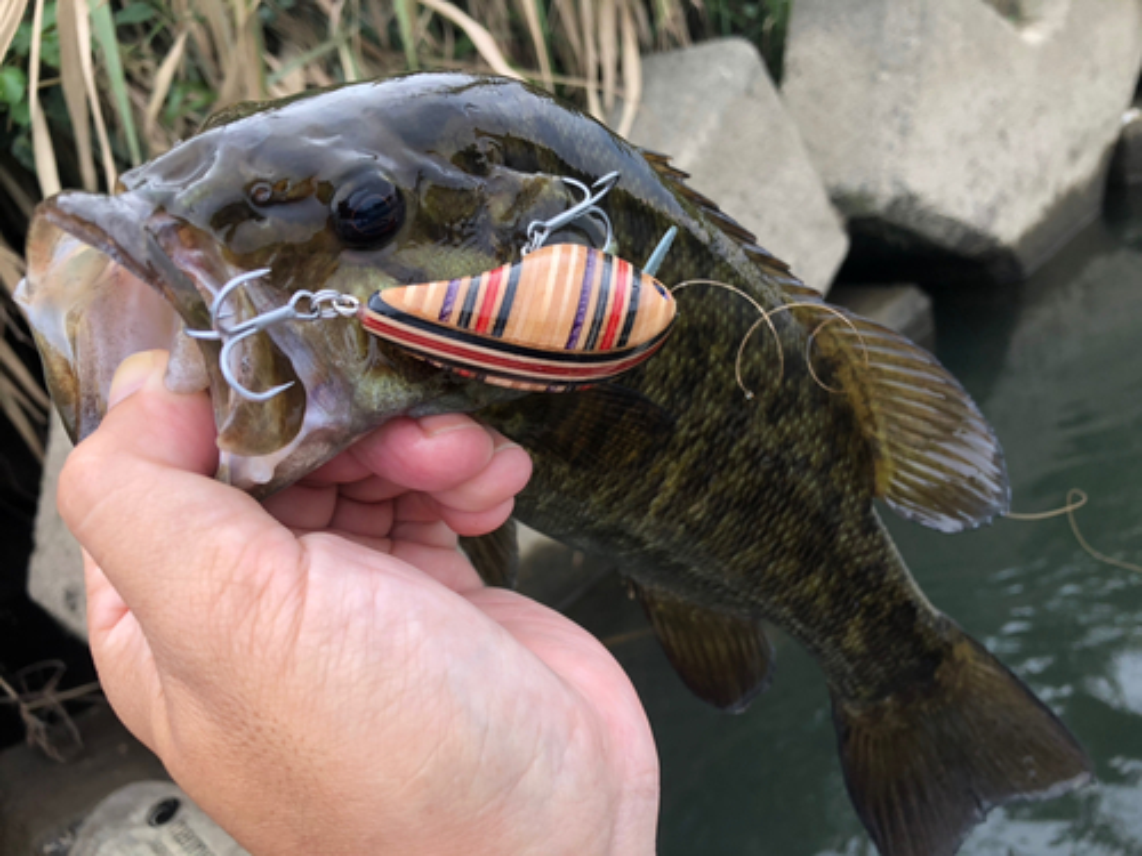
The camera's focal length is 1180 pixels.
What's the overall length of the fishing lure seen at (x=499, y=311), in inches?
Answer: I'd say 3.3 inches.
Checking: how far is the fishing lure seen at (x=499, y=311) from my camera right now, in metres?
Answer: It's 0.199 metres away.
